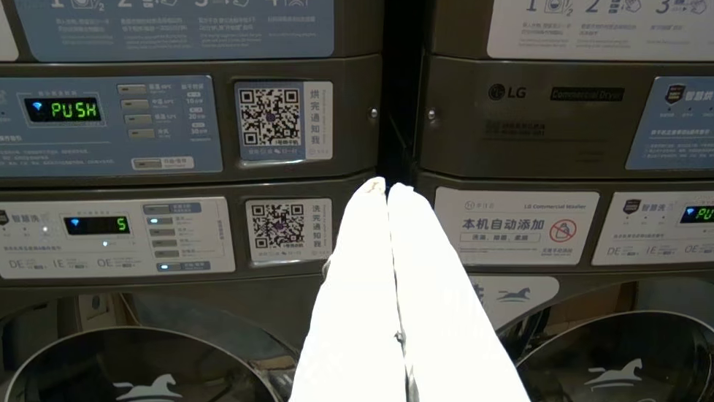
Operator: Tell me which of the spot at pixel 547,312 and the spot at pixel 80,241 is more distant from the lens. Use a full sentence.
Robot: Measured from the camera, the farther of the spot at pixel 547,312 and the spot at pixel 80,241 is the spot at pixel 547,312.
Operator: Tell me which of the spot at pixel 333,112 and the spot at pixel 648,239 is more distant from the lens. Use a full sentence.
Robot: Measured from the camera, the farther of the spot at pixel 333,112 and the spot at pixel 648,239 is the spot at pixel 648,239.
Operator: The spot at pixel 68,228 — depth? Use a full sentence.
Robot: From the viewpoint of this photo, the spot at pixel 68,228 is 54.2 cm away.
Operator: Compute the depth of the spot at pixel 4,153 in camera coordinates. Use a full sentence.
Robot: The spot at pixel 4,153 appears at a camera distance of 49.5 cm.
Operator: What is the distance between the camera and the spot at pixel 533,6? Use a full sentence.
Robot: From the viewpoint of this photo, the spot at pixel 533,6 is 47.7 cm away.
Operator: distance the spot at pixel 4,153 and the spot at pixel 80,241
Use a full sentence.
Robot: The distance of the spot at pixel 4,153 from the spot at pixel 80,241 is about 12.1 cm.
